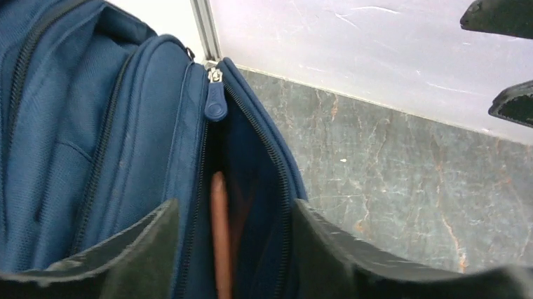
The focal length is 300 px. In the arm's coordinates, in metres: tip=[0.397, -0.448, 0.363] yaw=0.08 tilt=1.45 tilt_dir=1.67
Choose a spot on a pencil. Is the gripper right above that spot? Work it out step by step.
Pencil: at (220, 259)
Spot straight below the gripper: (241, 221)
Error right in the image ≈ -0.013 m
Error up in the image ≈ -0.018 m
Image right, in the arm's axes = (cos(yaw), sin(yaw)) = (cos(0.08), sin(0.08)) = (0.997, 0.080)
Image up, in the arm's axes = (-sin(yaw), cos(yaw)) = (-0.080, 0.997)
Move = error right · image right + error up · image up = -0.013 · (0.997, 0.080) + (-0.018) · (-0.080, 0.997) = (-0.012, -0.019) m
New position = tip + move = (0.397, -0.448) + (-0.012, -0.019) = (0.385, -0.467) m
Distance to move = √((-0.012)² + (-0.019)²) = 0.022 m
Lined up (within 0.02 m)? 0.022 ≥ 0.02, so no
